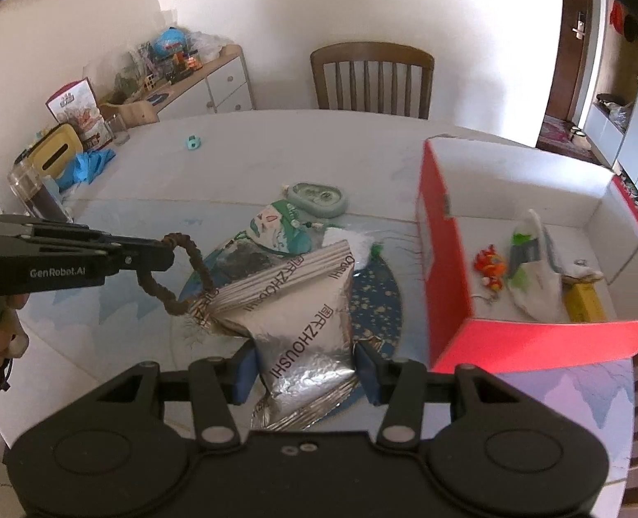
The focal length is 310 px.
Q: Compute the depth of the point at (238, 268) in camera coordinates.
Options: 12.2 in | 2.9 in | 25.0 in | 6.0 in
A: 12.2 in
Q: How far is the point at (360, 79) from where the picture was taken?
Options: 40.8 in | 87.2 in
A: 40.8 in
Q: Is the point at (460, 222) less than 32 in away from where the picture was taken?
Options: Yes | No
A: Yes
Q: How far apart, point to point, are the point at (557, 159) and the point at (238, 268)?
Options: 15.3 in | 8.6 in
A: 15.3 in
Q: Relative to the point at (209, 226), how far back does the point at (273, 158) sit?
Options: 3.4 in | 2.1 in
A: 3.4 in
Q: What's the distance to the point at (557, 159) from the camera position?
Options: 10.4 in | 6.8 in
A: 10.4 in
